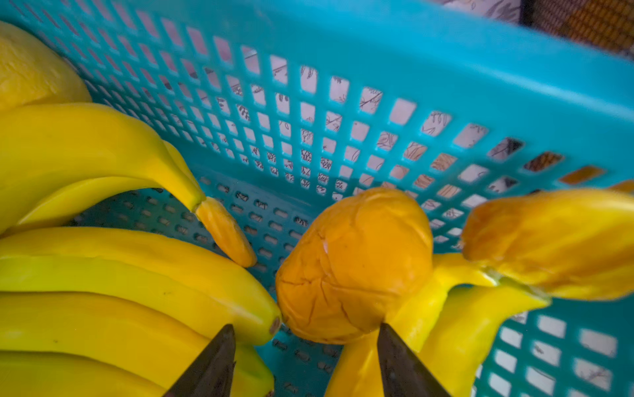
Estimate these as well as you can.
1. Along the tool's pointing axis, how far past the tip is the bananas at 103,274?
around 1.6 cm
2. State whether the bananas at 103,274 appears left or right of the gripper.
left
